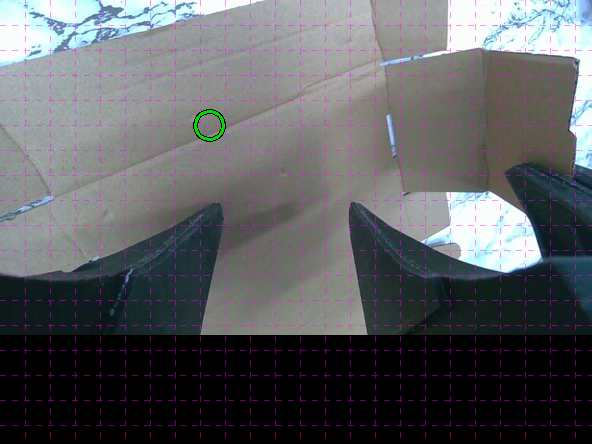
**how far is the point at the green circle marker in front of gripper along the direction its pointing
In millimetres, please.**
27

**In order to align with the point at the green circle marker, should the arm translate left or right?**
left

